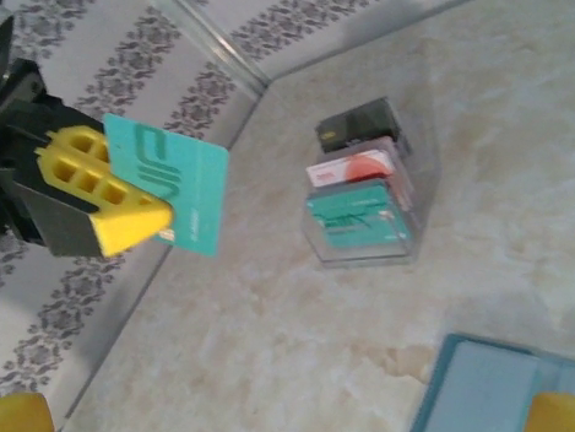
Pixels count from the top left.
When the point at column 276, row 171 and the point at column 388, row 259 are compared by camera distance, the farther is the point at column 276, row 171.
The camera's distance to the point at column 96, row 297 comes out to 0.768 meters.
The actual distance between the point at column 276, row 171 and the point at column 388, row 259 is close to 0.296 meters.
